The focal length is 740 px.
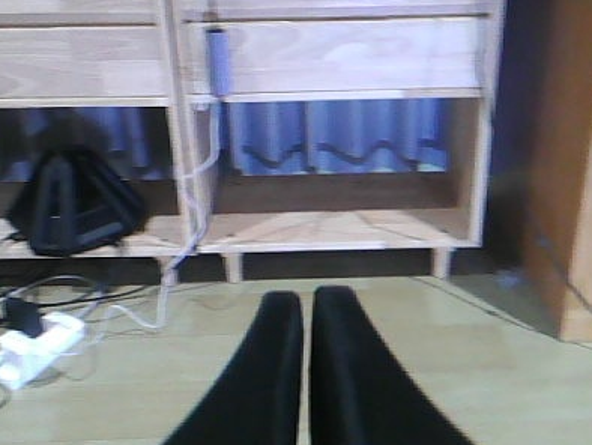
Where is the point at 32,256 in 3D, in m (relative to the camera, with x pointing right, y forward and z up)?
(-0.538, 1.554, -0.067)

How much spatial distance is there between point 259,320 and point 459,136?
1.54 m

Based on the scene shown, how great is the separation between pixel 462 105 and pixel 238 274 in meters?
0.60

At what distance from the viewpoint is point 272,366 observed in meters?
0.09

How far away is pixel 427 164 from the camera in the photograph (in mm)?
1798

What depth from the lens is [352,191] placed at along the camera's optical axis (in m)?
1.71

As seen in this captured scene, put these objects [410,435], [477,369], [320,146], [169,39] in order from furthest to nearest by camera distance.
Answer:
1. [320,146]
2. [477,369]
3. [169,39]
4. [410,435]

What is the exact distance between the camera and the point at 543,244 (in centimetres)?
149.5

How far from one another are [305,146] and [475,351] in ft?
2.04

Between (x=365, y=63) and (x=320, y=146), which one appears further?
(x=320, y=146)

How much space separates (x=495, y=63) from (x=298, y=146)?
0.58m

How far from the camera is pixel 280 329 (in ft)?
0.34

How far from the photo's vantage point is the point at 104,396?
1.39m

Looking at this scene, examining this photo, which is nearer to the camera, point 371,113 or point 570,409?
point 570,409

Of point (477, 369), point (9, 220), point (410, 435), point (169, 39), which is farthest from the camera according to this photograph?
point (9, 220)

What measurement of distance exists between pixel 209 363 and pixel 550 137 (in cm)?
77.2

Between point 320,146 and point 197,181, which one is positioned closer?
point 197,181

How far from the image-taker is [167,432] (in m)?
1.31

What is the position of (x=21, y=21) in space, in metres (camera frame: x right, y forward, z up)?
(-0.474, 1.277, 0.347)

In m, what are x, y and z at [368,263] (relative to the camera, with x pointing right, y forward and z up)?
(0.165, 1.687, -0.093)

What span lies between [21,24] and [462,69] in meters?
0.78

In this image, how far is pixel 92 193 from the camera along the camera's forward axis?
5.121 feet

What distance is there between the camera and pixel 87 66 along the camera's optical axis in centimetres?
132.3
